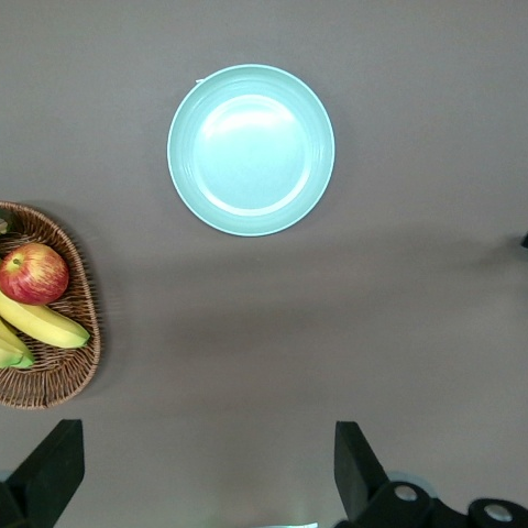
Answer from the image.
- the plate at column 250, row 136 in-plane gripper correction: right 25 mm / up 191 mm
- the plate at column 250, row 136 camera distance: 518 mm
